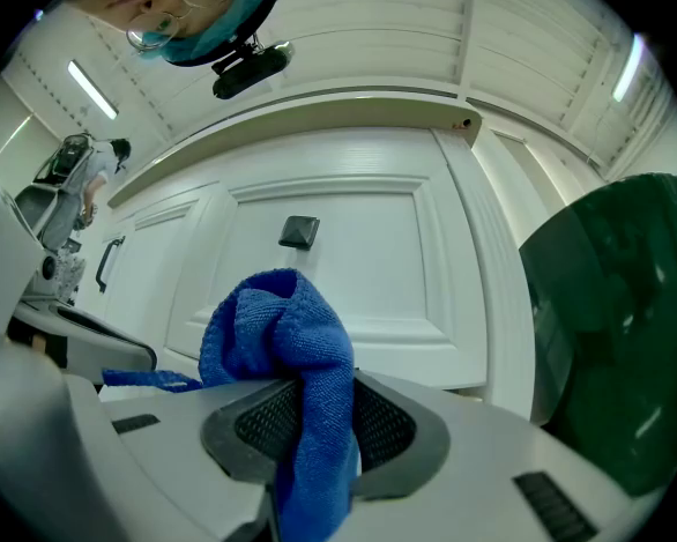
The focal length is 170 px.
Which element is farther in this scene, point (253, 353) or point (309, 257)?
point (309, 257)

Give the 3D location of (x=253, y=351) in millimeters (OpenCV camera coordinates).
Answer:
(-41, 39, 74)

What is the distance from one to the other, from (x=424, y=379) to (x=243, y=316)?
119 millimetres

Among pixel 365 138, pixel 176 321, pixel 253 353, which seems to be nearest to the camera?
pixel 253 353

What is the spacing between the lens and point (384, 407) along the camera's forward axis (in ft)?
0.198

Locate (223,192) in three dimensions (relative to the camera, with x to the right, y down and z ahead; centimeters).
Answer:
(-14.6, -10.4, 19.0)

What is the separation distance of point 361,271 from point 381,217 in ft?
0.186

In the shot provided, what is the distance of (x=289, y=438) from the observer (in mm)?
66

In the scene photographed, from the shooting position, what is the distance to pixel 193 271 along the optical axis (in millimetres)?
149

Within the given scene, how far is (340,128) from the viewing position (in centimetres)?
22.7

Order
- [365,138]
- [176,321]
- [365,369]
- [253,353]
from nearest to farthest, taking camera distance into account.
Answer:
[253,353] → [365,369] → [176,321] → [365,138]

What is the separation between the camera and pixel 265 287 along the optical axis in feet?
0.296

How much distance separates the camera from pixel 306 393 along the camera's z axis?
0.076 meters

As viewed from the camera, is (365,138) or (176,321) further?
(365,138)

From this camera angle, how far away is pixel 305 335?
0.077 meters

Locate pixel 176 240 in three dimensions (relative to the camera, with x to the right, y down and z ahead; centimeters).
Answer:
(-21.1, -4.3, 17.5)

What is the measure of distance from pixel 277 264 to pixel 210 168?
0.827ft

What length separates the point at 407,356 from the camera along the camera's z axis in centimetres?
10.6

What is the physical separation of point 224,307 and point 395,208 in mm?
161

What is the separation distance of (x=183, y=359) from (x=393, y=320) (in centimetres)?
18.8

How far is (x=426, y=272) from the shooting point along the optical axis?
0.430 feet

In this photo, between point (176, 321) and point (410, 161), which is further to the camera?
point (410, 161)

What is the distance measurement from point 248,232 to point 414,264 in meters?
0.160
